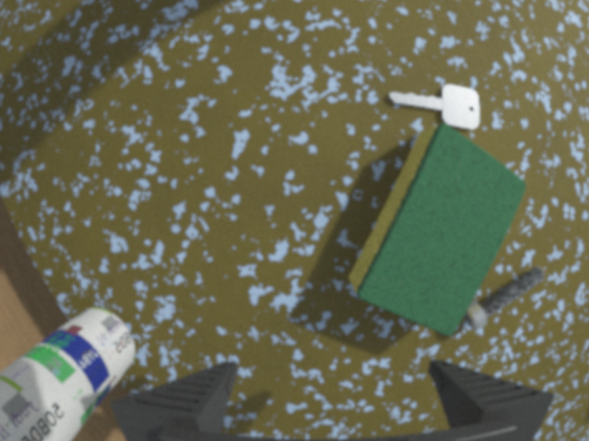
**Question:** How long would a straight line from the can at (45, 398) to the sponge at (438, 231) be?
Options: 8.4 inches | 16.6 inches
**Answer:** 8.4 inches

**Question:** Camera-to-can at (45, 398) range?
Options: 5.4 inches | 3.8 inches
**Answer:** 3.8 inches

**Question:** Determine the additional camera distance of the surface at (253, 87) over the sponge at (438, 231).
Options: 1.5 inches | 0.9 inches | 0.3 inches | 0.5 inches
**Answer:** 0.9 inches

**Question:** How far does the camera sit from the bolt at (501, 299)?
Options: 1.6 inches | 0.7 inches | 3.2 inches | 6.7 inches
**Answer:** 6.7 inches

**Question:** What distance is the key at (448, 105) from the camera at?
Options: 1.6 inches | 6.5 inches | 13.3 inches | 3.2 inches
**Answer:** 6.5 inches

**Question:** In terms of distance to the camera, which is greater: the surface at (460, 148) or the surface at (105, 126)?
Options: the surface at (105, 126) | the surface at (460, 148)
**Answer:** the surface at (105, 126)

**Question:** The surface at (148, 110) closer than the surface at (477, 244)?
Options: No | Yes
**Answer:** No

**Question:** Say the depth of the surface at (452, 87).
Options: 6.5 inches | 4.6 inches
**Answer:** 6.5 inches

